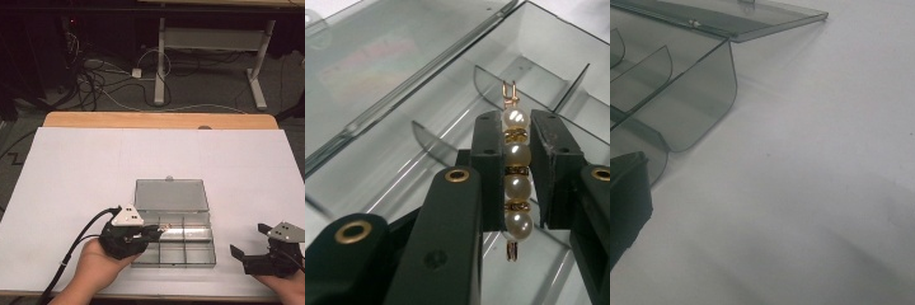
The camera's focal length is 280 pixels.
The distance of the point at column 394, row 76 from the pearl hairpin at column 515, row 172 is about fourteen centimetres.
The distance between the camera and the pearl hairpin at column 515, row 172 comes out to ten centimetres.
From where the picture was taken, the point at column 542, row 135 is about nine centimetres away.
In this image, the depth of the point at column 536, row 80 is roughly twenty-one centimetres.
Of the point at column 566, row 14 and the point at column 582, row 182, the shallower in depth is the point at column 582, row 182.
